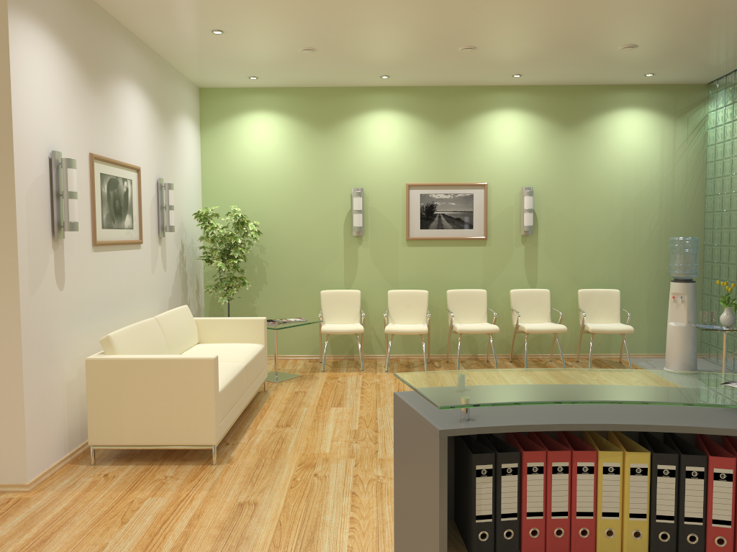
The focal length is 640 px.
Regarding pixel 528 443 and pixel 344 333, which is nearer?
pixel 528 443

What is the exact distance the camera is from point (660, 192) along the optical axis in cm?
780

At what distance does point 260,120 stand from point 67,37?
3455mm

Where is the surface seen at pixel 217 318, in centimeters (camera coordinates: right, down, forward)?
(-147, 42, 624)

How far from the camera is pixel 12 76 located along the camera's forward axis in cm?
376

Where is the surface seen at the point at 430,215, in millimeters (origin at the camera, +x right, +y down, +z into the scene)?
(766, -748, 7849)

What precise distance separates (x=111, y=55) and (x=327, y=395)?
354 centimetres

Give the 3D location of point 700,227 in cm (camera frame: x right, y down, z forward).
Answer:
(407, -60, 783)

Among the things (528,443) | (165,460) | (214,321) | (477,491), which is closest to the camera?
(477,491)

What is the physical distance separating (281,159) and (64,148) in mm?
3625

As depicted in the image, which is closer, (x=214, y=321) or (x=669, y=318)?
(x=214, y=321)

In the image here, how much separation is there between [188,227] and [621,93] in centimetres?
540

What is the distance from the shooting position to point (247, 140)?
25.6ft

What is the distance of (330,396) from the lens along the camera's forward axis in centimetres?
615

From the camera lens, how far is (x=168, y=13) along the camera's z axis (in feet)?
16.9

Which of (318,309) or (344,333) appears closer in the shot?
(344,333)

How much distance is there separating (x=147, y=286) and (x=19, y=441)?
229 centimetres

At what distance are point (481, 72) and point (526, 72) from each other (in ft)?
1.64

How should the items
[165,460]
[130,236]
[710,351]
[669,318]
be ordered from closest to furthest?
[165,460] → [130,236] → [669,318] → [710,351]

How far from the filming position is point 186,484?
3.99m

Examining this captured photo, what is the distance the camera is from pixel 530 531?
1683mm

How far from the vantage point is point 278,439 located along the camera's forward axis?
4.87 meters

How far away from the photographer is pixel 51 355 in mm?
4200
